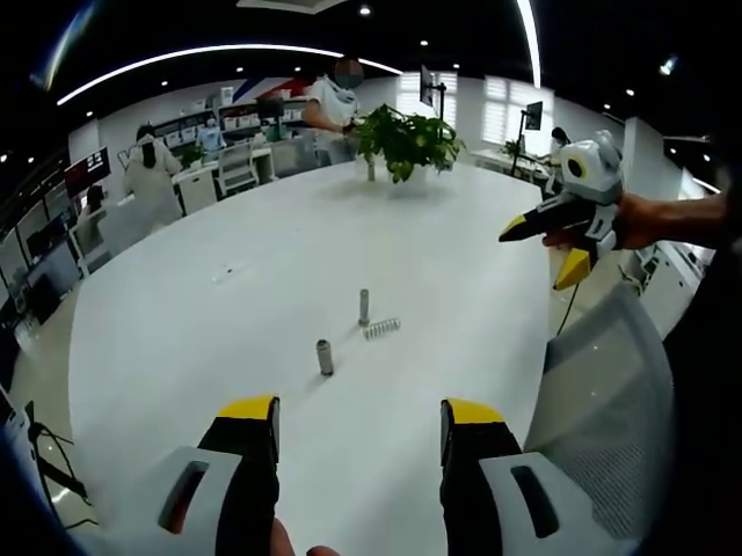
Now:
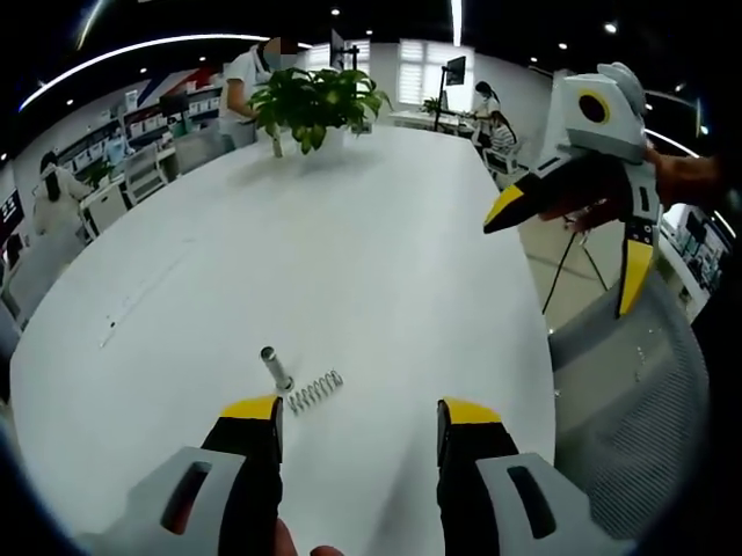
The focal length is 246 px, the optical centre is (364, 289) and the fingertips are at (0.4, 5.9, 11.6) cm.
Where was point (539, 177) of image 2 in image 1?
[538, 212]
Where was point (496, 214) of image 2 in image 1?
[506, 231]
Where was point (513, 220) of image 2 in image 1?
[516, 237]
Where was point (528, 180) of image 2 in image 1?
[532, 213]
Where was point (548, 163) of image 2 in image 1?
[549, 203]
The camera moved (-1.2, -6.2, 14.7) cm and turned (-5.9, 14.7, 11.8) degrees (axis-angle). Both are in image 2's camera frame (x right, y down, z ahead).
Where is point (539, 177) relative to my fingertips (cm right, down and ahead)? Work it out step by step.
Same point in image 1: (538, 212)
Lens distortion: noticeable, but triangulation still works here
Without the rotation = (538, 212) rotated by (5.9, -14.7, -11.8) degrees = (442, 169)
Parallax in x = 442 - 539 = -97 px
Pixels from centre = 442 - 364 = 78 px
Depth = (focal length × move right - pixels from centre × move ahead) / parallax = (246 × (-1.2) - 78 × 14.7) / (-97) = (-295.2 - 1146.6) / (-97) = -1441.8 / (-97) = 14.9 cm
Right of the camera ≈ 14.4 cm
Down from the camera ≈ -9.2 cm
From the fingertips = (right, down, depth) - fingertips = (14.4, -9.2, 14.9) - (0.4, 5.9, 11.6) = (14.0, -15.1, 3.3) cm
Between the fingers? no
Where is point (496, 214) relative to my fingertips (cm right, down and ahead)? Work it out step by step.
Same point in image 1: (506, 231)
Lens distortion: too large to triangulate
Depth by eye ≈ 16.5 cm
Right of the camera ≈ 10.3 cm
Down from the camera ≈ -5.8 cm
From the fingertips = (right, down, depth) - fingertips = (10.3, -5.8, 16.5) - (0.4, 5.9, 11.6) = (9.9, -11.7, 4.9) cm
Between the fingers? no
